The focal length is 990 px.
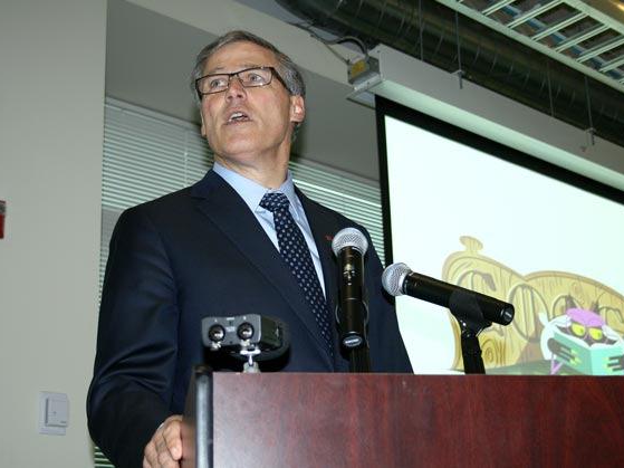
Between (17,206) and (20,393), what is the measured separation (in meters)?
0.64

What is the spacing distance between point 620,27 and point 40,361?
2888mm

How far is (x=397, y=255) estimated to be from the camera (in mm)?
4253

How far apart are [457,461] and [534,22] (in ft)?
12.1

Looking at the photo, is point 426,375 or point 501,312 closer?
point 426,375

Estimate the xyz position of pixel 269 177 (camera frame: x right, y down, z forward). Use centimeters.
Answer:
(-10, -13, 230)

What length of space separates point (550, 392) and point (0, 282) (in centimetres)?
239

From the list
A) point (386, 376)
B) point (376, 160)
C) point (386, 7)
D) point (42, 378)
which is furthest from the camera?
point (376, 160)

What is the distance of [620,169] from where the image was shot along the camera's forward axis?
5439 millimetres

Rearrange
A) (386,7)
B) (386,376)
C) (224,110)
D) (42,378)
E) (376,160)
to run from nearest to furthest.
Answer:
(386,376) < (224,110) < (42,378) < (386,7) < (376,160)

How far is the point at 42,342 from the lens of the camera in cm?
326

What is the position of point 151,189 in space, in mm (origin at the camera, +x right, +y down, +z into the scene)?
(-791, -220, 4876)

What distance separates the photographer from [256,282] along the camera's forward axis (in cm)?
191

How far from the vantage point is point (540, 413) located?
1204 mm

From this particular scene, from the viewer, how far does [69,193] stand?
139 inches

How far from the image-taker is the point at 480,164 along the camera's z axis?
4906mm

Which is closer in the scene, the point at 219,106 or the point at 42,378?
the point at 219,106

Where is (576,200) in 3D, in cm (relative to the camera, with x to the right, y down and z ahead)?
(142, -18, 528)

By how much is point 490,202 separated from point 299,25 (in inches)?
49.7

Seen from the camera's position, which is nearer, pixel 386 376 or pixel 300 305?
pixel 386 376

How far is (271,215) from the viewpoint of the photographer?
2.19 m

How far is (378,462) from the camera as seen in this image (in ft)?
3.64

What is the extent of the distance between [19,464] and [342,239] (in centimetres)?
175
